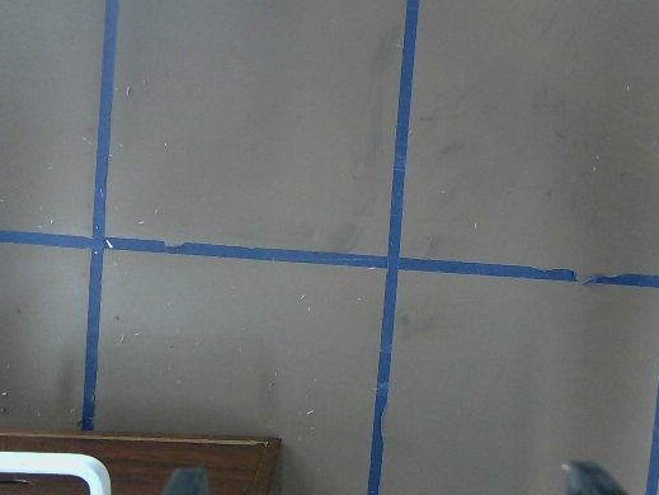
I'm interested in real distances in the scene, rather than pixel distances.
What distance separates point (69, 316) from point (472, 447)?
35.6cm

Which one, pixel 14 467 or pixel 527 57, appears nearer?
pixel 14 467

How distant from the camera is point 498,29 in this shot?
48.4 cm

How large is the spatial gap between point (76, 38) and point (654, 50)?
471 millimetres

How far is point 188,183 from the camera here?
488 mm

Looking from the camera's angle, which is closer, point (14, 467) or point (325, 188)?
point (14, 467)

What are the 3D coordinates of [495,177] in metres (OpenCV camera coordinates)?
(0.137, -0.058, 0.487)

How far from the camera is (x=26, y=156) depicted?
1.601 ft

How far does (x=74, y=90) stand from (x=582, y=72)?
0.415 meters

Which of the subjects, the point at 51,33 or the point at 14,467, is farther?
the point at 51,33

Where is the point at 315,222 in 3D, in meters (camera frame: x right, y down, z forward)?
(-0.011, -0.020, 0.489)

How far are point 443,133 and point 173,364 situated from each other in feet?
0.968

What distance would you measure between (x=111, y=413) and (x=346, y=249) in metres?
0.240

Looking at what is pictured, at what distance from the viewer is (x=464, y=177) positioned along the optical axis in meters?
0.487

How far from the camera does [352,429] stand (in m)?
0.493

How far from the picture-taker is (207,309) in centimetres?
49.1

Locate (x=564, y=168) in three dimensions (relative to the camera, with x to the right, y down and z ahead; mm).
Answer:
(194, -66, 487)

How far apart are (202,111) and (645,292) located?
1.305 feet

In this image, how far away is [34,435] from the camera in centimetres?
48.4

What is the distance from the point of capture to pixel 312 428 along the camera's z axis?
493 mm

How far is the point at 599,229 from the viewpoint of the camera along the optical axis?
488 mm
